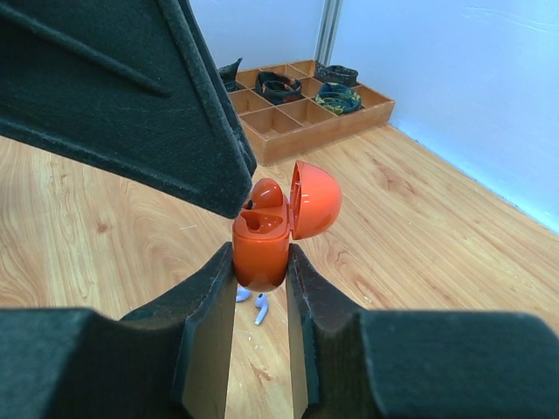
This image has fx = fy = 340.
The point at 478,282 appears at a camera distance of 42.6 cm.
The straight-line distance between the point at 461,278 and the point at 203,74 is 44.3 cm.
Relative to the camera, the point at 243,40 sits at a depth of 75.5 cm.
